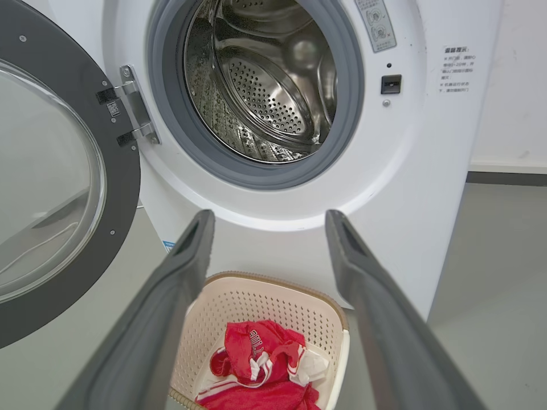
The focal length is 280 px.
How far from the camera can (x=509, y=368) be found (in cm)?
49.8

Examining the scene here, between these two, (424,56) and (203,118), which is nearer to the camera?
(424,56)

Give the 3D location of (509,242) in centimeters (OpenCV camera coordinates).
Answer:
(60.1, 9.7, 72.4)

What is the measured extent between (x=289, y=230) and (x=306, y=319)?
0.608 feet

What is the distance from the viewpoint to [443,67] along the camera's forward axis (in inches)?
11.83

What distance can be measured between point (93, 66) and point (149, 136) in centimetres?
14.5

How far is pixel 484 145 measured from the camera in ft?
2.822

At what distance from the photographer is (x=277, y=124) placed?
2.661ft

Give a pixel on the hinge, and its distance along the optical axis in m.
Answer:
[133,109], 0.481 m

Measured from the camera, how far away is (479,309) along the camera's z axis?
0.596m

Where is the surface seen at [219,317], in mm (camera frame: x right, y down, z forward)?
(-118, 243, 606)

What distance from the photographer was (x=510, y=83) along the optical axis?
29.70 inches

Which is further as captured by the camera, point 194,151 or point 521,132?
point 521,132

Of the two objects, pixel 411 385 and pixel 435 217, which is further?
pixel 435 217

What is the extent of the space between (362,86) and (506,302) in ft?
1.889

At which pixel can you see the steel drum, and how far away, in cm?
[266,85], 77.3 cm

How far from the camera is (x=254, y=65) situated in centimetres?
75.3

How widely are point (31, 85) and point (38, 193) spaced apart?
0.158 meters

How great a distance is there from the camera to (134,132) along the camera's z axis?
49.1 cm
